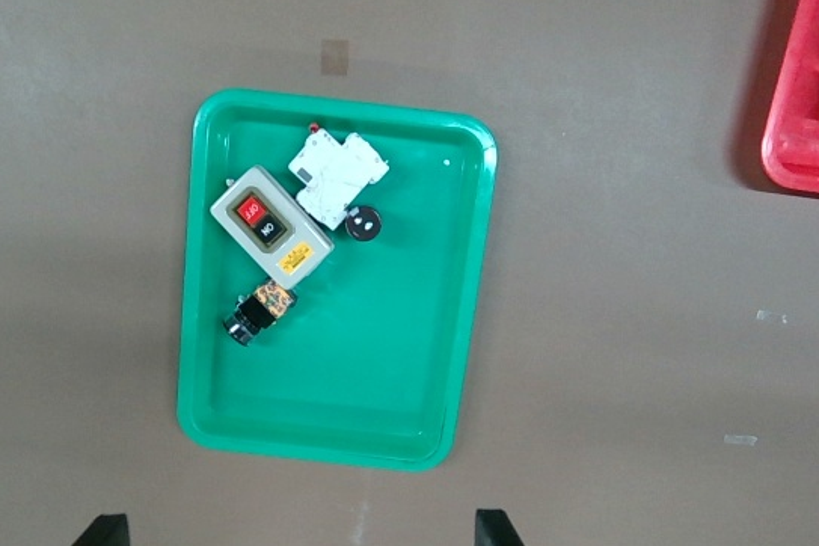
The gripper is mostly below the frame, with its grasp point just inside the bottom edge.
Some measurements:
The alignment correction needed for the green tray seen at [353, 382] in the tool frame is 2.0 cm right and 5.2 cm down.
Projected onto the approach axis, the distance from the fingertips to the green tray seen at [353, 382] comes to 40.5 cm.
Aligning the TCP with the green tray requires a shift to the right.
